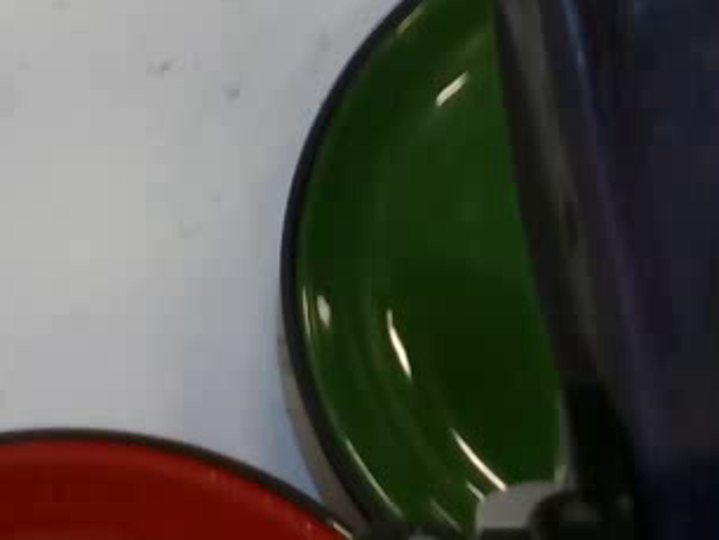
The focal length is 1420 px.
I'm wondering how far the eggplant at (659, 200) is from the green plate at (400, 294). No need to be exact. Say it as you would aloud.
nine inches
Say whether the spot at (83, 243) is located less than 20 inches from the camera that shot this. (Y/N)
Y
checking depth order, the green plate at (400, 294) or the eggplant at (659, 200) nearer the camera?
the eggplant
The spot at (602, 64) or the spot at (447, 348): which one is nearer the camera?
the spot at (602, 64)
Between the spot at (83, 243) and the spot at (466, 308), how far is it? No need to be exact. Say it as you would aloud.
five inches
